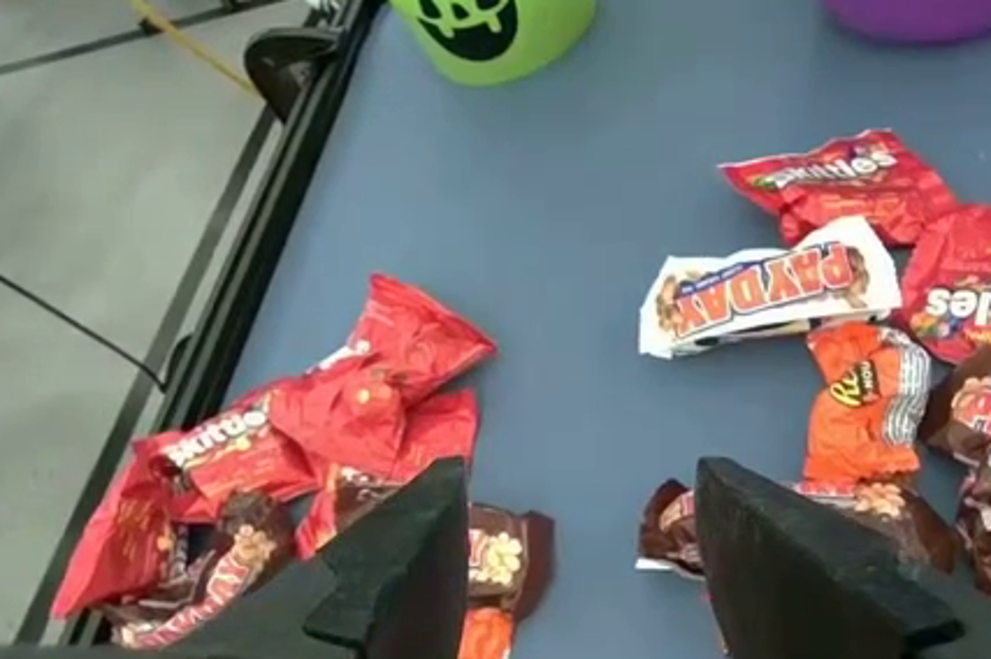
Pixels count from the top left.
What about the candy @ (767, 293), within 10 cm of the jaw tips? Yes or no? No.
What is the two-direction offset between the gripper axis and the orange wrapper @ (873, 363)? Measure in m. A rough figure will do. Shift 0.11 m to the right and 0.03 m down.
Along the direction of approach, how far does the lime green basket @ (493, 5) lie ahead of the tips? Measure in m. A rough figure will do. The lime green basket @ (493, 5): 0.35 m.
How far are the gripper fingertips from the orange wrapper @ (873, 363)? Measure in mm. About 187 mm straight-line.
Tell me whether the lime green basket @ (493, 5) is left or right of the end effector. Left.
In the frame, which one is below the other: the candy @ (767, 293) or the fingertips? The fingertips appear below the candy @ (767, 293) in the frame.
